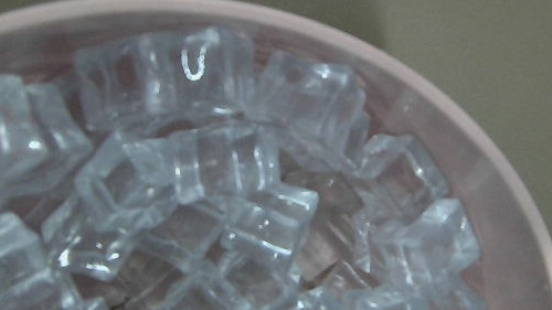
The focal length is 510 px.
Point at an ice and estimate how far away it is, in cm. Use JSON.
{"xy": [14, 148], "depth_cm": 13.5}
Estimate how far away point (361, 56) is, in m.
0.169
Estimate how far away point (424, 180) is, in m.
0.177
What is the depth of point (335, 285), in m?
0.182
